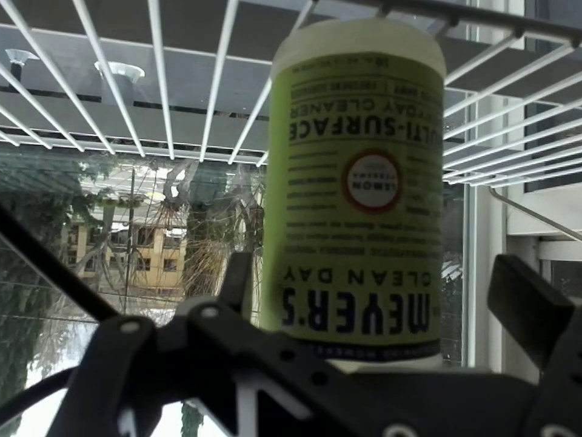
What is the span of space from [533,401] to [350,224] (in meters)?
0.075

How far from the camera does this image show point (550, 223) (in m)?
0.417

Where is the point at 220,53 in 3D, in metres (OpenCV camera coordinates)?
(-0.029, -0.068, 0.183)

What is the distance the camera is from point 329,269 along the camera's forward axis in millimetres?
142

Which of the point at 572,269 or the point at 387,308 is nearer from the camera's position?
the point at 387,308

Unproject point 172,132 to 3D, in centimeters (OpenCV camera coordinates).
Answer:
(-8.4, -6.2, 31.6)

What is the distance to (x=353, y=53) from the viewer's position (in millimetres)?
149

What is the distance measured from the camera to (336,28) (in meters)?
0.153

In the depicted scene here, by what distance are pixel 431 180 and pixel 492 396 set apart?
0.265 feet

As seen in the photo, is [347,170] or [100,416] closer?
[100,416]

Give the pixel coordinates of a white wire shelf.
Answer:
(154, 73)

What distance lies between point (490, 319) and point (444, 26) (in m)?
0.414

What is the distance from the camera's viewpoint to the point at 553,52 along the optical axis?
0.576ft

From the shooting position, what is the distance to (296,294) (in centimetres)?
14.6

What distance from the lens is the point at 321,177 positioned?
14.7 centimetres

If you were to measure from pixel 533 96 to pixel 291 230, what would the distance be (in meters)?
0.150

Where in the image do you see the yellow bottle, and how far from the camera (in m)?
[361,182], 0.144 m

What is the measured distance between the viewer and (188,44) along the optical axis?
178 mm

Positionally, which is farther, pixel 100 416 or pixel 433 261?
pixel 433 261
